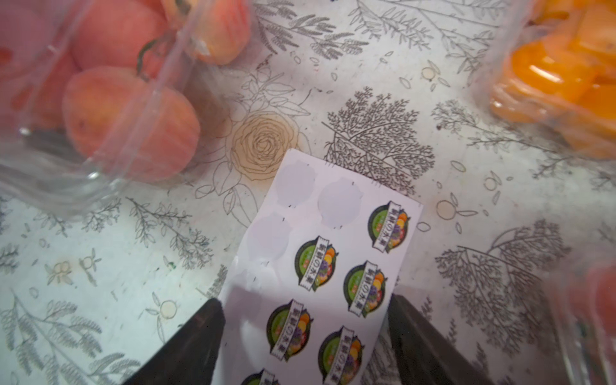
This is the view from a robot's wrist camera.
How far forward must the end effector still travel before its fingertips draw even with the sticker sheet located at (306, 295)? Around 0.3 inches.
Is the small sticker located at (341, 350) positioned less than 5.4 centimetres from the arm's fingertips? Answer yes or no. Yes.
